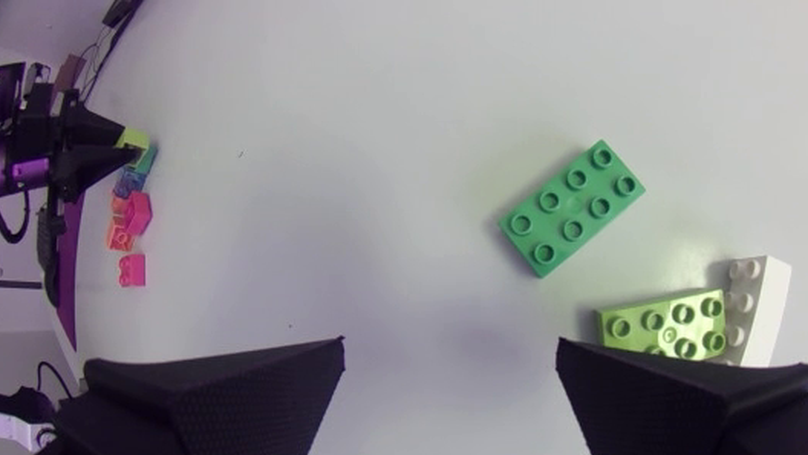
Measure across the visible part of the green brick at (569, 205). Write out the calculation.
Actual span ≈ 3.0 cm
Edges: (549, 181), (594, 235)
Span in pixels = √((594 - 549)² + (235 - 181)²) = 70 px
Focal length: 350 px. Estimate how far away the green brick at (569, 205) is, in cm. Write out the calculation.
Depth = focal length · actual span / span in pixels = 350 · 3.0 / 70 = 15.0 cm
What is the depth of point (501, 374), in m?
0.163
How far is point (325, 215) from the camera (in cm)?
19.1
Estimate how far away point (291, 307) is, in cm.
19.3
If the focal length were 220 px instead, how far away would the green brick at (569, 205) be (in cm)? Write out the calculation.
Depth = focal length · actual span / span in pixels = 220 · 3.0 / 70 = 9.4 cm
